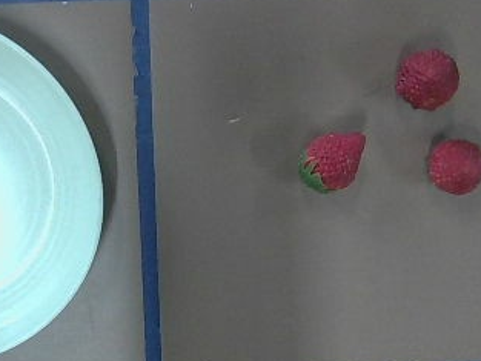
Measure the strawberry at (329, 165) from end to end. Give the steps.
Real size ≈ 3.2 cm
Edges: (322, 190), (338, 134)
Size in the image = √((338 − 322)² + (190 − 134)²) = 58 px
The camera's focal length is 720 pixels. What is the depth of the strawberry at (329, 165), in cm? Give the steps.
Depth = focal length × real size ÷ size in the image = 720 × 3.2 ÷ 58 = 39.7 cm
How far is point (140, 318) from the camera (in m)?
0.45
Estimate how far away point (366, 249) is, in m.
0.44
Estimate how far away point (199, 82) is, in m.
0.41
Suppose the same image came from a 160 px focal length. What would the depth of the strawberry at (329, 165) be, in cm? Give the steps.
Depth = focal length × real size ÷ size in the image = 160 × 3.2 ÷ 58 = 8.8 cm
